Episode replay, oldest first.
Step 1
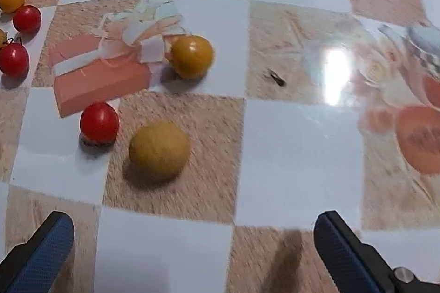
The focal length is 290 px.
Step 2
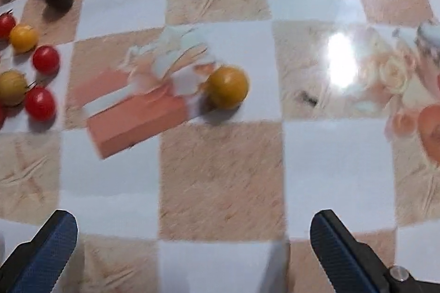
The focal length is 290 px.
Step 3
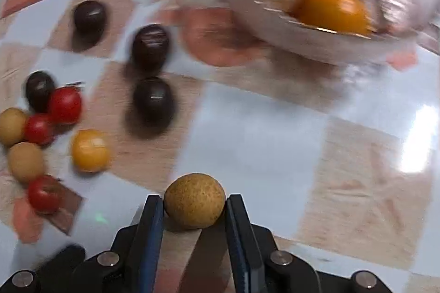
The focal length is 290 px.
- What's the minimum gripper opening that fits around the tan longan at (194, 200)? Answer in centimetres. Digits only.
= 2.6
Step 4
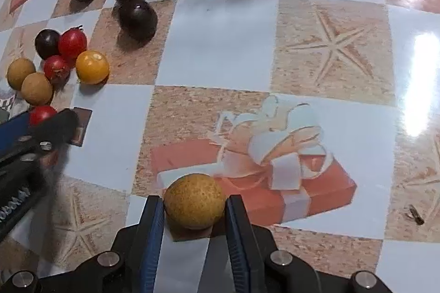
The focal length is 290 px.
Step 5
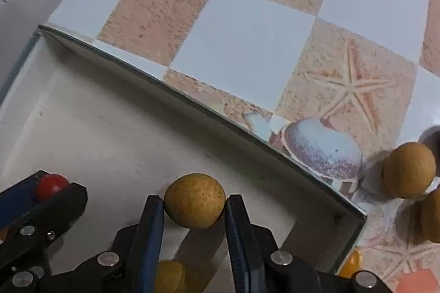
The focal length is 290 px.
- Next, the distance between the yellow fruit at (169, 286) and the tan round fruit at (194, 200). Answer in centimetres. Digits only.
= 4.1
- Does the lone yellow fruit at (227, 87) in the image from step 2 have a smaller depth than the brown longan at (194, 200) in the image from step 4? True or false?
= False.
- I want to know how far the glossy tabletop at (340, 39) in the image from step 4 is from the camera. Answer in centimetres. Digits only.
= 13.4
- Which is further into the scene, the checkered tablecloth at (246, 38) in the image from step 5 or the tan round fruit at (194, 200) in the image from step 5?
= checkered tablecloth
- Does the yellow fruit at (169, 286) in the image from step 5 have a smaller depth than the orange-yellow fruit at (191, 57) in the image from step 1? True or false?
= True.
